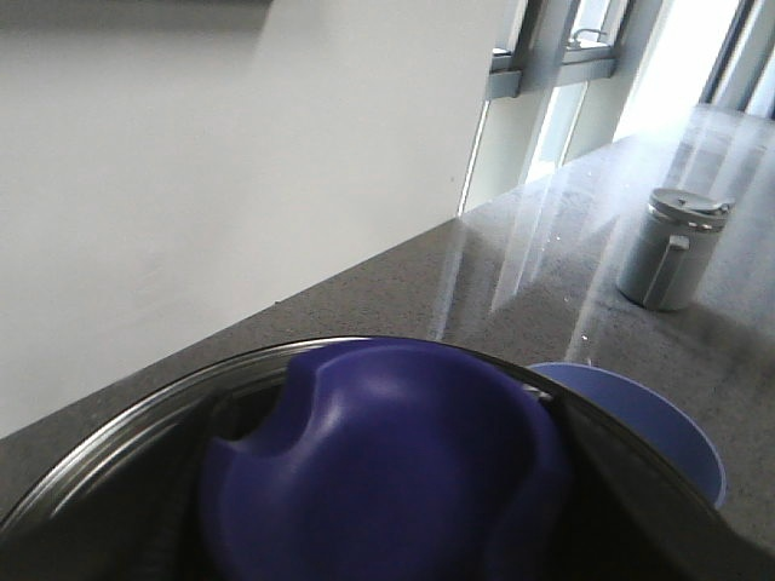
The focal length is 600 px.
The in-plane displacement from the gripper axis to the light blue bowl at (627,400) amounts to 18.8cm to the right and 18.5cm down.
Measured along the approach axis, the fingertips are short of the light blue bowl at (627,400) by 29.5cm.
